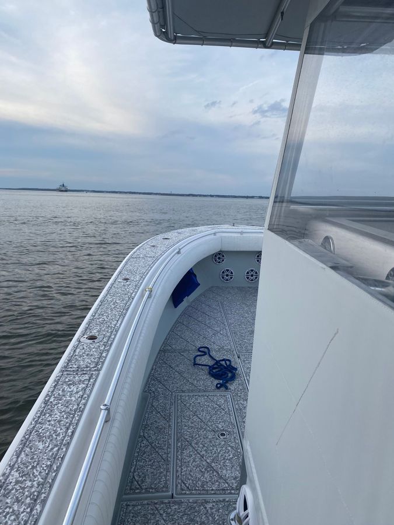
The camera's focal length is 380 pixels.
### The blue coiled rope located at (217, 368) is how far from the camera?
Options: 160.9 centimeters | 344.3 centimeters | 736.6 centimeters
344.3 centimeters

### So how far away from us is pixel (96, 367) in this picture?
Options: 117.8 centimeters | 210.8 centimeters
210.8 centimeters

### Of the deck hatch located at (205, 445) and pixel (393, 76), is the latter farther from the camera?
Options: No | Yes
No

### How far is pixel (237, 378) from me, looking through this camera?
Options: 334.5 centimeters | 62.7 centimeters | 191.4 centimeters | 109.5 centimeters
334.5 centimeters

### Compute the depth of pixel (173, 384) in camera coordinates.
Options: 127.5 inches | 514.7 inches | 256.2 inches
127.5 inches

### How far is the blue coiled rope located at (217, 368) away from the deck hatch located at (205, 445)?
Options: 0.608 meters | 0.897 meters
0.897 meters

